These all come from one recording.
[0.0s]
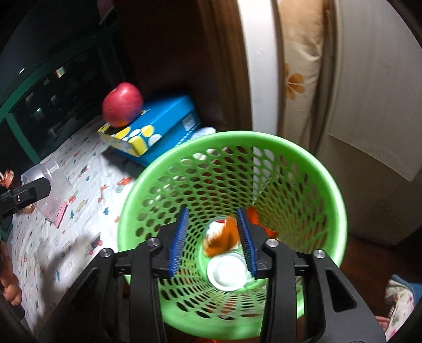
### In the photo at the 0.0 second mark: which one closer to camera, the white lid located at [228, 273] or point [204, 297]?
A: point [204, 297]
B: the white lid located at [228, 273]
A

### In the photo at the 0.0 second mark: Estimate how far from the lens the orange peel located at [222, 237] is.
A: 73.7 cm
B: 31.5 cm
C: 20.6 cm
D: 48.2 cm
B

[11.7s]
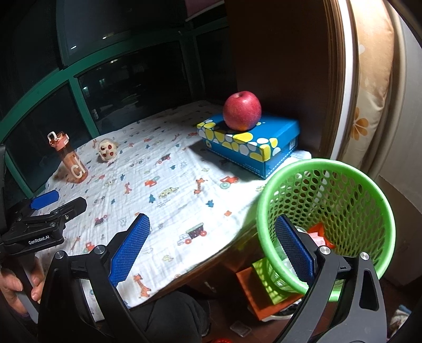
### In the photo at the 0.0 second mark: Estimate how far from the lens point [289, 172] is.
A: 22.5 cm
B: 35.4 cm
A

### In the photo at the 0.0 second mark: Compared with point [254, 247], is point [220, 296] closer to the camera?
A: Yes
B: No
B

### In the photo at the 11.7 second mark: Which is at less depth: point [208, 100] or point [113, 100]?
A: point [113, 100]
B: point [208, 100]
A

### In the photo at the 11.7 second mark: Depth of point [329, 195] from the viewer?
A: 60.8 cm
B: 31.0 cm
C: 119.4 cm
B

